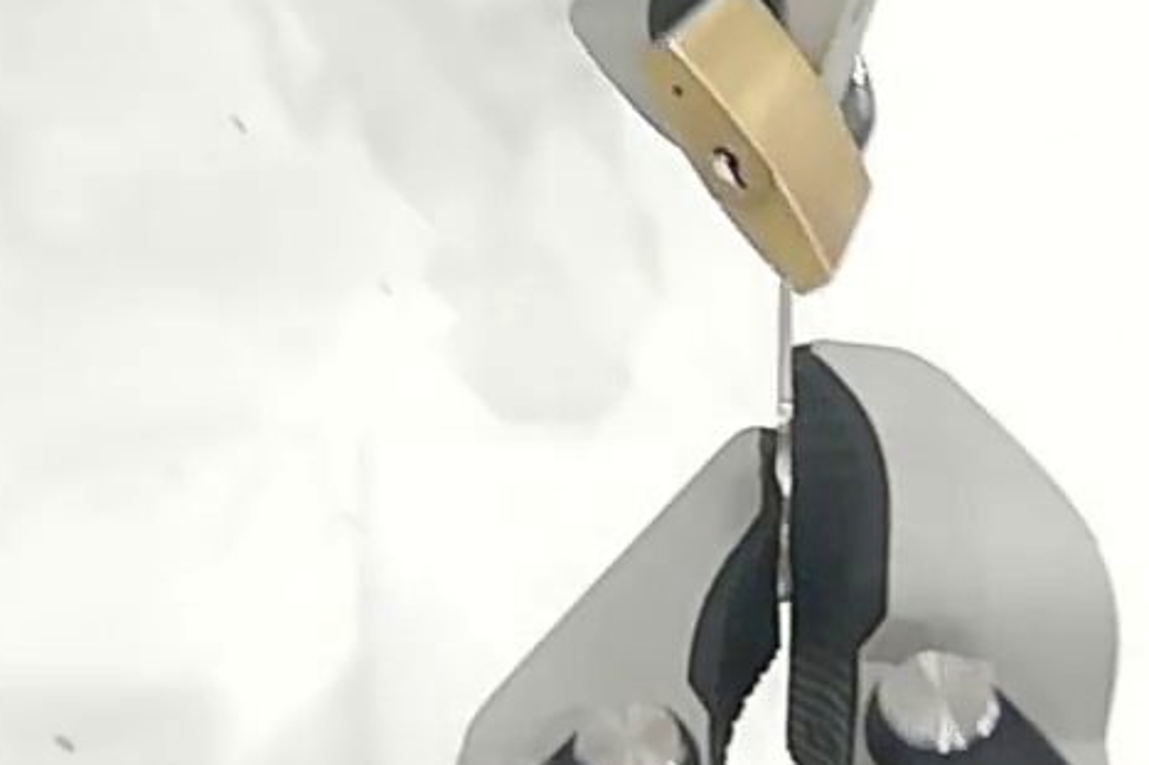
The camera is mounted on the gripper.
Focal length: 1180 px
The real-world length of the brass lock comes to approximately 4.5 centimeters.
The width of the brass lock is 2.5 centimeters.
